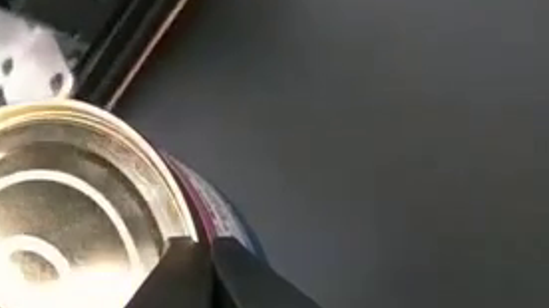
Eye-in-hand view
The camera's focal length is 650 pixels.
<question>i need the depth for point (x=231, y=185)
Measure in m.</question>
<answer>0.244</answer>
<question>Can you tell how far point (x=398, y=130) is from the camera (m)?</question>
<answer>0.203</answer>
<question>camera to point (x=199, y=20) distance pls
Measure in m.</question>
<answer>0.273</answer>
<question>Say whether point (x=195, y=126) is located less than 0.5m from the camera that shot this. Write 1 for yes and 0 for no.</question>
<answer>1</answer>
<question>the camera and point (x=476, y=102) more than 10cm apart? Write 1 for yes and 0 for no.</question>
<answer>1</answer>
